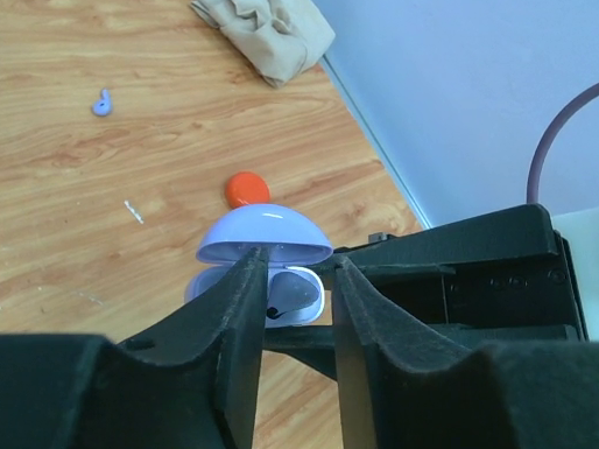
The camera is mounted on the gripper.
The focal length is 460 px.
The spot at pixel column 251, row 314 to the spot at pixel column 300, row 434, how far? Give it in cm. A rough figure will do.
36
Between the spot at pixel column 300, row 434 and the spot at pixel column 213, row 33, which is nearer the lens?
spot at pixel column 300, row 434
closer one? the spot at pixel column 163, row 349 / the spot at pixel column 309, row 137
spot at pixel column 163, row 349
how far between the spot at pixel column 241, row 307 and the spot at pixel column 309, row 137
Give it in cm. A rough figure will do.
52
